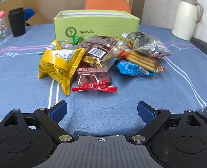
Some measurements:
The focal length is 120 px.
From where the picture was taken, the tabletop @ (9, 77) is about 9.4 in away.
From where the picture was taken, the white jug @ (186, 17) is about 18.5 in away.
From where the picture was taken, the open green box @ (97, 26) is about 14.3 in away.
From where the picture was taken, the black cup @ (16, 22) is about 15.3 in away.
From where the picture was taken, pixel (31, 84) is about 9.1 in away.
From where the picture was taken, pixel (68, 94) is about 8.6 in away.
